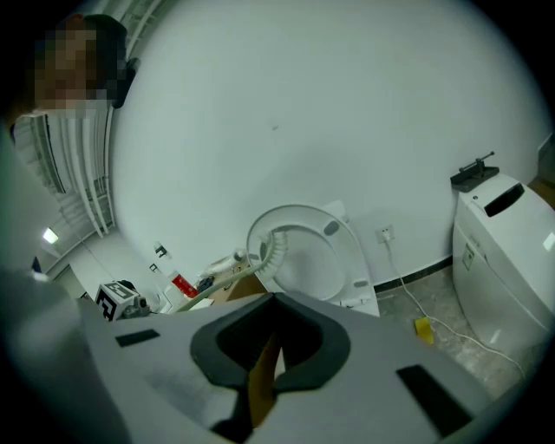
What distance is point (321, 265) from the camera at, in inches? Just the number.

14.3

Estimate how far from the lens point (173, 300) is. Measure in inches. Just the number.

56.9

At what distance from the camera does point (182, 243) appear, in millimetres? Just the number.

980

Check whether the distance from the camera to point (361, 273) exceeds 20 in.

Nope

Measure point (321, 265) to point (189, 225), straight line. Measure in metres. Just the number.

0.888

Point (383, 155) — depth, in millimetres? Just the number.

347

